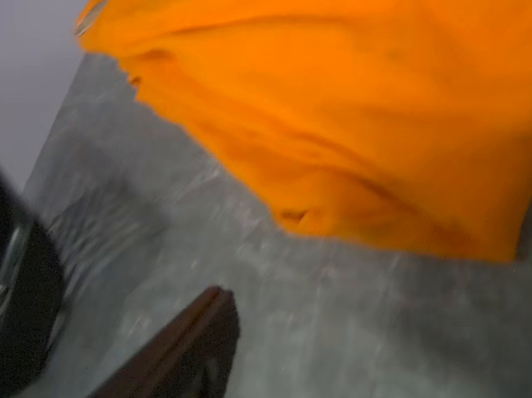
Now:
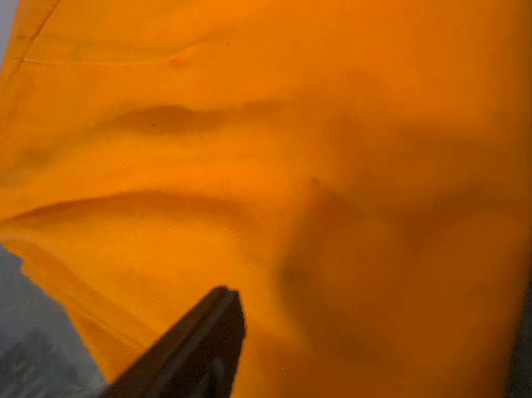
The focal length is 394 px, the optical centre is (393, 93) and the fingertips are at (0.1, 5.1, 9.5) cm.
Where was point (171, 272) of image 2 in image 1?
[289, 71]
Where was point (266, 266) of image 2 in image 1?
[372, 58]
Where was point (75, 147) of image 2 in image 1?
out of view
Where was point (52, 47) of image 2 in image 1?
out of view
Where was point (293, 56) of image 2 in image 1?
out of view
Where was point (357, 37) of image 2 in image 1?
out of view
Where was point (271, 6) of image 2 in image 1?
out of view
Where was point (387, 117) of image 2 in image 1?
out of view
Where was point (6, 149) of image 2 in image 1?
out of view
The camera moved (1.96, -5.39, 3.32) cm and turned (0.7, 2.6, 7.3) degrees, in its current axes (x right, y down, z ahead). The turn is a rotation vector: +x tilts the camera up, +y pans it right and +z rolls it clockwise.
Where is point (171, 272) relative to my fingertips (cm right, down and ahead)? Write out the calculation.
Match in image 1: (289, 71)
Lens distortion: small
Without the rotation = (289, 71) rotated by (-0.7, -2.6, -7.3) degrees = (268, 90)
Parallax in y = 90 - 272 = -182 px
Pixels from centre = 90 - 93 = -3 px
Depth = (focal length · move down - pixels from centre · move ahead) / parallax = (394 · (-5.39) - (-3) · 3.32) / (-182) = (-2123.66 - (-9.96)) / (-182) = -2113.7 / (-182) = 11.6 cm
Right of the camera ≈ -6.6 cm
Down from the camera ≈ 4.9 cm
From the fingertips = (right, down, depth) - fingertips = (-6.6, 4.9, 11.6) - (0.1, 5.1, 9.5) = (-6.7, -0.2, 2.1) cm
If I closed now, would that point be between the fingertips? no
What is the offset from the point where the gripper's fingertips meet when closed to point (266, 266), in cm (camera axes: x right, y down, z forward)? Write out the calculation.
Match in image 1: (372, 58)
Lens distortion: small
Without the rotation = (372, 58) rotated by (-0.7, -2.6, -7.3) degrees = (350, 67)
Parallax in y = 67 - 266 = -199 px
Pixels from centre = 67 - 93 = -26 px
Depth = (focal length · move down - pixels from centre · move ahead) / parallax = (394 · (-5.39) - (-26) · 3.32) / (-199) = (-2123.66 - (-86.32)) / (-199) = -2037.34 / (-199) = 10.2 cm
Right of the camera ≈ -3.3 cm
Down from the camera ≈ 4.2 cm
From the fingertips = (right, down, depth) - fingertips = (-3.3, 4.2, 10.2) - (0.1, 5.1, 9.5) = (-3.4, -0.9, 0.7) cm
If I closed now, would that point be between the fingertips? maybe
